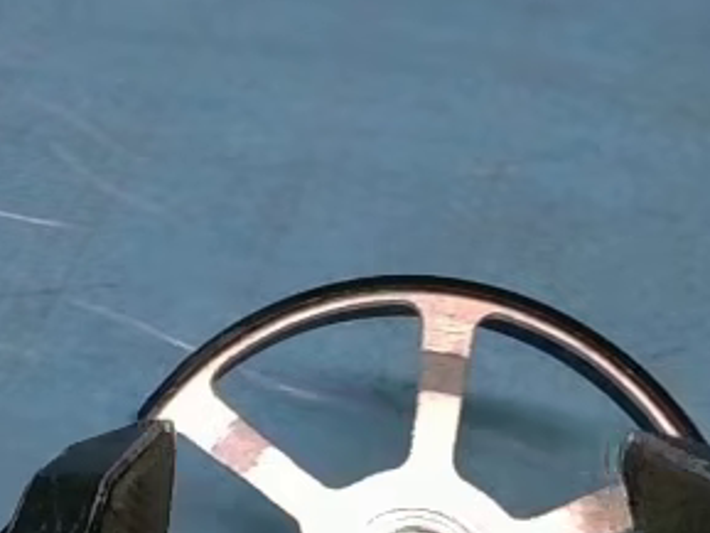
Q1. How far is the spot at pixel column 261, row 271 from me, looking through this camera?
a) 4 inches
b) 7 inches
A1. b)

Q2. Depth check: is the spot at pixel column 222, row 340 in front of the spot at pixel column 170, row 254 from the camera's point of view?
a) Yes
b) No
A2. a)

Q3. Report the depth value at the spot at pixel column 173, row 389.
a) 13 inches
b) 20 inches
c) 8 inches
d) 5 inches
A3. d)

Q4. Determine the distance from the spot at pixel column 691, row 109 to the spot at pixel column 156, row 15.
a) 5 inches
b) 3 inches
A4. a)

